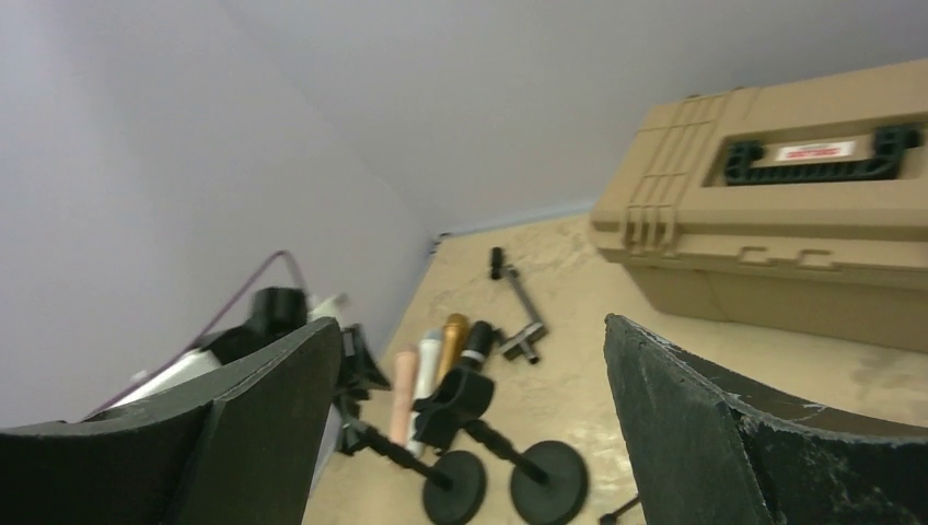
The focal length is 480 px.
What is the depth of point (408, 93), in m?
0.891
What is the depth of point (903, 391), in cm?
46.1
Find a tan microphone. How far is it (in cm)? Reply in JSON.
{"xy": [407, 358], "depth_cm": 91.5}
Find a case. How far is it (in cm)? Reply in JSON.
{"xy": [758, 216], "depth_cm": 42.9}
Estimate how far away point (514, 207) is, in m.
1.031
